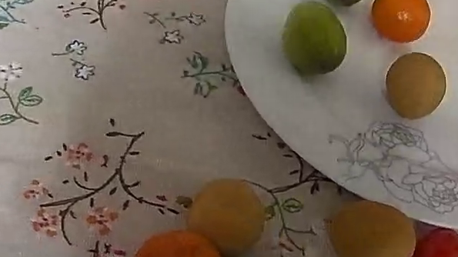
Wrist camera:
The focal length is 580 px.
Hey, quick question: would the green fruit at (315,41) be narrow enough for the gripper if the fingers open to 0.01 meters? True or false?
false

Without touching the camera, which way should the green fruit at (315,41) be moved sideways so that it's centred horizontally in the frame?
left

